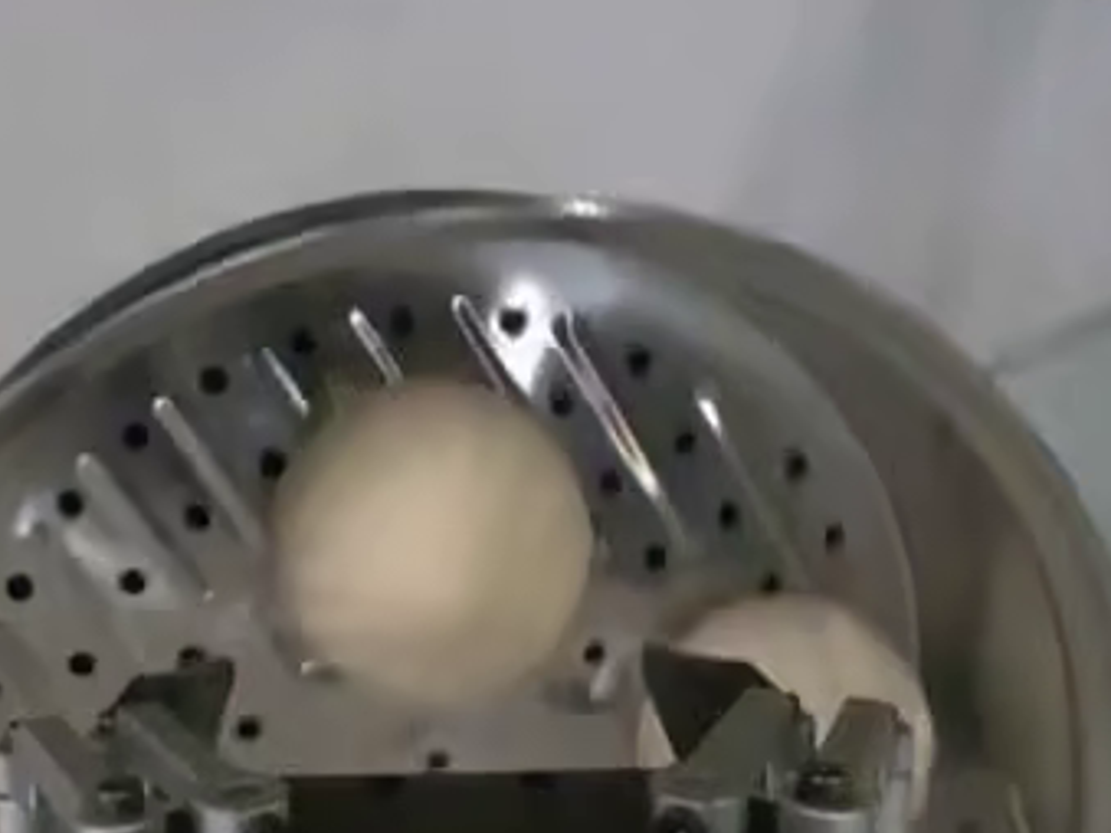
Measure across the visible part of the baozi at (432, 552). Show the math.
Actual span ≈ 7.5 cm
Edge pixels: (432, 378), (432, 710)
Apparent span = 710 - 378 = 332 px
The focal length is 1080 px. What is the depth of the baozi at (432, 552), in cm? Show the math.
Depth = focal length × actual span / apparent span = 1080 × 7.5 / 332 = 24.4 cm
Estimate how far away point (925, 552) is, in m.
0.280
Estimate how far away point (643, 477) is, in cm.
28.1
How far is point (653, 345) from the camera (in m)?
0.273
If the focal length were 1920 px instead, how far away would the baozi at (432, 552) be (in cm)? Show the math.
Depth = focal length × actual span / apparent span = 1920 × 7.5 / 332 = 43.4 cm
